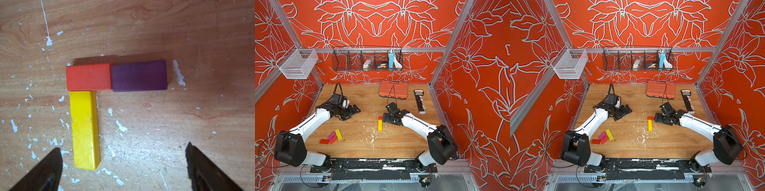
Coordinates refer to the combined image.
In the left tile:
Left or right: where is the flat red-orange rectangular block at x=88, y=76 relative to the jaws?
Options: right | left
left

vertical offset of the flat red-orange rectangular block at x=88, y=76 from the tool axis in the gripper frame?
up by 0.013 metres

